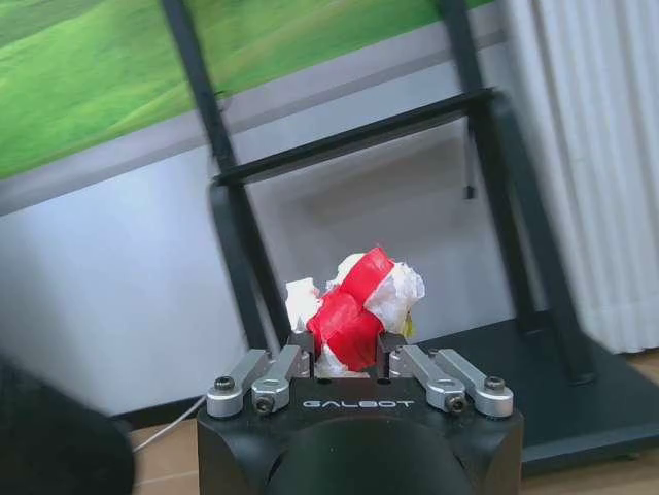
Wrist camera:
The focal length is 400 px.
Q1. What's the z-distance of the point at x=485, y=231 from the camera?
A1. 94.6 cm.

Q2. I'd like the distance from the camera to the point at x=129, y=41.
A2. 95.0 cm.

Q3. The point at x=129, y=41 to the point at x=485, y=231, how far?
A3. 95.6 cm.

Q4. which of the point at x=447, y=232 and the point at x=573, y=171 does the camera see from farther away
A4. The point at x=447, y=232.

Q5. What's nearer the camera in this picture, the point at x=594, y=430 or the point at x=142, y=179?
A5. The point at x=594, y=430.

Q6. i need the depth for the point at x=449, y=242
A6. 96.1 cm.

